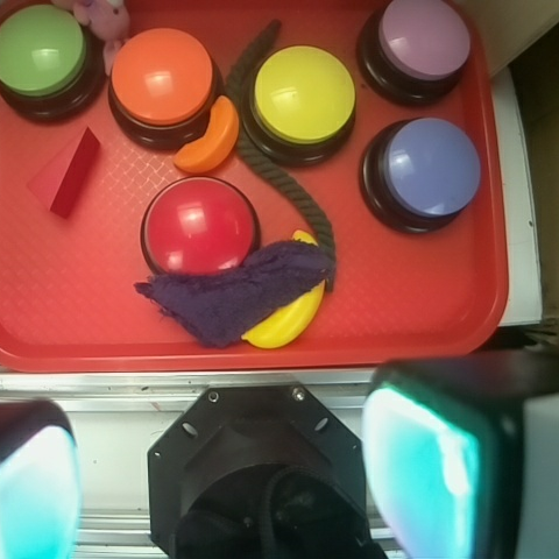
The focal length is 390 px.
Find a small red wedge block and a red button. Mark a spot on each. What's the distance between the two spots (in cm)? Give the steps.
Small red wedge block: pixel (66, 174), depth ≈ 26.5 cm
Red button: pixel (199, 225), depth ≈ 25.4 cm
Gap in the image plane ≈ 10.1 cm
Depth gap = 26.5 - 25.4 = 1.1 cm
Distance = √(gap in the image plane² + depth gap²) = √(10.1² + 1.1²) = 10.2 cm
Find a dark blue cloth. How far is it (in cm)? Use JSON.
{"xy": [233, 291], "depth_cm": 24.5}
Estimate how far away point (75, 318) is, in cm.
28.5
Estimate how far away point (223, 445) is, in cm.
22.8
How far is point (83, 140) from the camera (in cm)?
26.7
